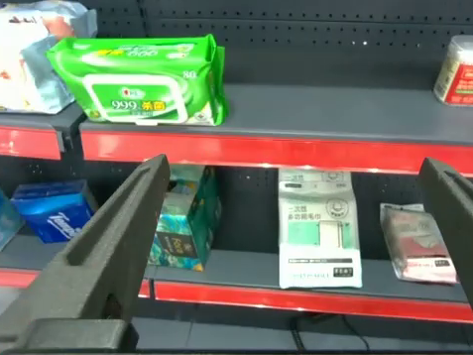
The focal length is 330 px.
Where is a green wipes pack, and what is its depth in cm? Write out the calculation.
Position in the image: (144, 81)
Endpoints: (65, 82), (221, 79)
Size in the image = √((221 - 65)² + (82 - 79)²) = 156 px
Physical size ≈ 19.4 cm
Depth = focal length × physical size / size in the image = 330 × 19.4 / 156 = 41.0 cm
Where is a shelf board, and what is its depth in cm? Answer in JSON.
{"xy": [20, 135], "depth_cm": 48.6}
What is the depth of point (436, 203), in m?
0.12
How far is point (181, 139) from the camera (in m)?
0.44
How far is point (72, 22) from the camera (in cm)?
49.6
